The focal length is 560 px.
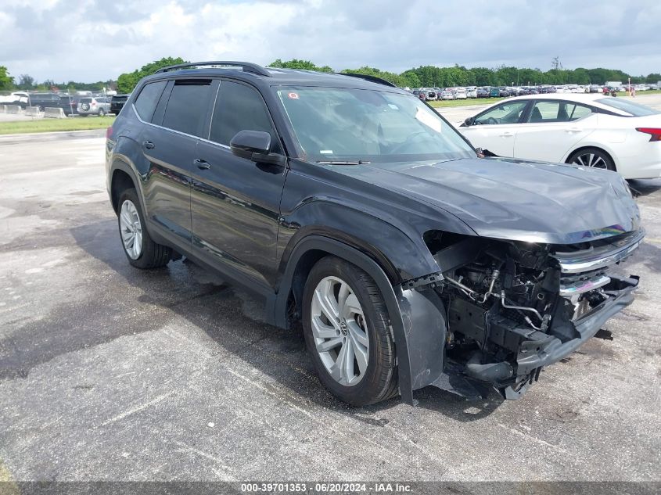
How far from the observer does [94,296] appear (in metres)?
5.18

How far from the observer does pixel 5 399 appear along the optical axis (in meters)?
3.44

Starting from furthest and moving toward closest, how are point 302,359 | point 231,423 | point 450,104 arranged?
1. point 450,104
2. point 302,359
3. point 231,423

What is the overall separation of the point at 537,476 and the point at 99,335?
328cm

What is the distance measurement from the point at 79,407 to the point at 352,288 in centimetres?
182

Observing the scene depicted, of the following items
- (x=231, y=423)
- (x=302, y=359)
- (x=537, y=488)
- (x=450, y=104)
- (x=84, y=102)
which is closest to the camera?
(x=537, y=488)

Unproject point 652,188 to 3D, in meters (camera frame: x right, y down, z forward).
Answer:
(5.71, -1.04, 9.88)

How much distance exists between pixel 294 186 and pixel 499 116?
7605mm

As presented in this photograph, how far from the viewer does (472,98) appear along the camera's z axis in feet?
251

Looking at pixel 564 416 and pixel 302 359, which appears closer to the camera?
pixel 564 416

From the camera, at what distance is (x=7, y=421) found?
3.21 meters

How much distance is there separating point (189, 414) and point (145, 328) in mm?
1424

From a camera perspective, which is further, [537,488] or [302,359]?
[302,359]

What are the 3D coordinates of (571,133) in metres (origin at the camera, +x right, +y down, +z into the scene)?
(3.89, -1.84, 8.98)

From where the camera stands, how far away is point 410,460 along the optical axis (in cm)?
283

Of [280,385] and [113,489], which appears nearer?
[113,489]

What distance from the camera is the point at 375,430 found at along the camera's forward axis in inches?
122

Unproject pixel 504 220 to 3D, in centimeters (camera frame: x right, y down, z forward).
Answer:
(87, -14, 279)

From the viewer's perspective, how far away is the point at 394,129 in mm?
4262

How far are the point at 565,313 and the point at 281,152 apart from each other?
199 centimetres

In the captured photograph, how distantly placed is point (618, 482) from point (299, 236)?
2097 mm

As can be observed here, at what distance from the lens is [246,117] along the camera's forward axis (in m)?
4.09

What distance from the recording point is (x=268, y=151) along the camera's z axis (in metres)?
3.61
